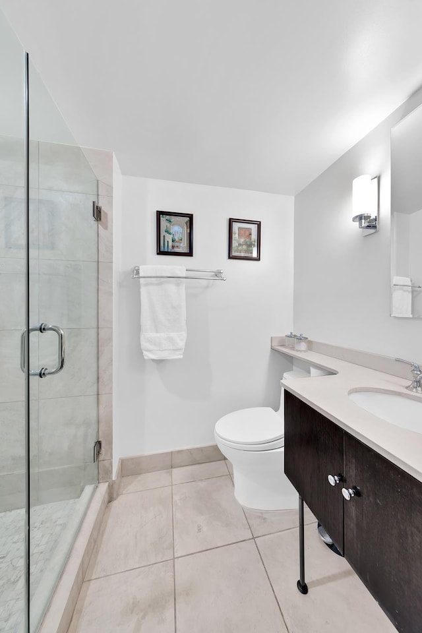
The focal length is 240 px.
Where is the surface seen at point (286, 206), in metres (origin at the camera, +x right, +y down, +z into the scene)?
(0.61, -0.89, 1.92)

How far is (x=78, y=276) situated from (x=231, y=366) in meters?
1.19

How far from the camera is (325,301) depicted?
5.23ft

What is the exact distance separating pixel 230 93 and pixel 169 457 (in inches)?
84.3

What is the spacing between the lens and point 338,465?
687 millimetres

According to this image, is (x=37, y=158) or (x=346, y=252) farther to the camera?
(x=346, y=252)

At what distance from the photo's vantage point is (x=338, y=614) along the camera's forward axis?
889mm

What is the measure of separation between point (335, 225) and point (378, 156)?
1.27 feet

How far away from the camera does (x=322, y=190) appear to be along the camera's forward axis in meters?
1.61

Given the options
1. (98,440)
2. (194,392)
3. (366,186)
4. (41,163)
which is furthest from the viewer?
(194,392)

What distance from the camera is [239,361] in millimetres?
1838

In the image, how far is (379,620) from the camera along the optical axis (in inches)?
34.2

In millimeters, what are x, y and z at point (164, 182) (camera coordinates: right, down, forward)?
(-331, -956, 1682)

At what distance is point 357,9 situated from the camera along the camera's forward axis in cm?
72

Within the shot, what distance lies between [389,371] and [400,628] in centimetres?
89

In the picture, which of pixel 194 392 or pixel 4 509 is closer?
pixel 4 509

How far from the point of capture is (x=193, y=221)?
172 cm

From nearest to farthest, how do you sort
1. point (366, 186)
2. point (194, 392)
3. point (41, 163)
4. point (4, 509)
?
point (4, 509)
point (41, 163)
point (366, 186)
point (194, 392)

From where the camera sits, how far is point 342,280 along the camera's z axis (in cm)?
146

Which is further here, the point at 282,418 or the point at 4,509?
the point at 282,418

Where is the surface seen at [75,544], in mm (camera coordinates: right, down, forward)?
(-613, 1031, 1067)

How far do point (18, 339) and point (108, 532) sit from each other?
1.13 metres

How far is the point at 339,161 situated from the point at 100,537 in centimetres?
250
